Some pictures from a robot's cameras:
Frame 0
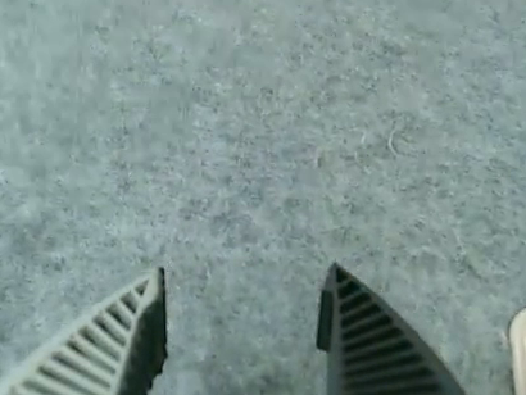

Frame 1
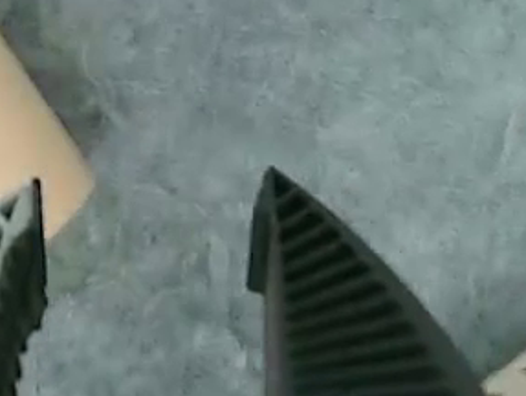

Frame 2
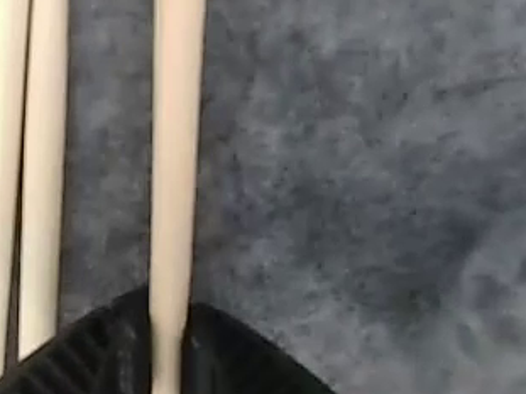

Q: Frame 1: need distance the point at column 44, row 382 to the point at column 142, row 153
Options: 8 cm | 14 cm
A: 8 cm
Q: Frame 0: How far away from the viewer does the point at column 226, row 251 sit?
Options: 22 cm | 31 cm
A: 22 cm
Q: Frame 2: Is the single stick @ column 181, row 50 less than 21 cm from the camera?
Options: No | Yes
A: Yes
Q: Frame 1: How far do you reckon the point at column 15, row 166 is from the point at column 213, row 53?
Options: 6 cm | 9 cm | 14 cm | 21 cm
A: 9 cm
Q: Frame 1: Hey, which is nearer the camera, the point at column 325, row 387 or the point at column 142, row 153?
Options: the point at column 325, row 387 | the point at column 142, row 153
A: the point at column 325, row 387
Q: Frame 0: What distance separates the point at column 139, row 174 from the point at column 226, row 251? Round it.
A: 5 cm
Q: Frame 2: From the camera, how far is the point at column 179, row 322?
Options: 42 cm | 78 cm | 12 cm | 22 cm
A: 12 cm
